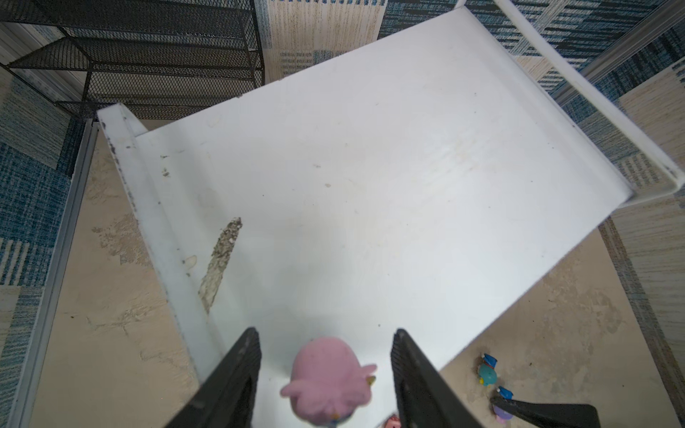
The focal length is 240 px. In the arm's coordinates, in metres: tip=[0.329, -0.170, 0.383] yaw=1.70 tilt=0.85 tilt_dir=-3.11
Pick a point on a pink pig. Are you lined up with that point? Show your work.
Pink pig: at (326, 390)
Going straight down, the gripper lands at: (326, 345)
Gap right in the image ≈ -0.001 m
Gap up in the image ≈ -0.011 m
Image right, in the arm's axes = (cos(yaw), sin(yaw)) = (cos(1.70), sin(1.70)) = (-0.129, 0.992)
Image up, in the arm's axes = (-sin(yaw), cos(yaw)) = (-0.992, -0.129)
Move = gap right × image right + gap up × image up = -0.001 × (-0.129, 0.992) + (-0.011) × (-0.992, -0.129) = (0.011, 0.000) m
New position = tip + move = (0.329, -0.170) + (0.011, 0.000) = (0.340, -0.170) m
Distance to move = √(0.011² + 0.000²) = 0.011 m
Lined up (within 0.02 m)? 0.011 < 0.02, so yes
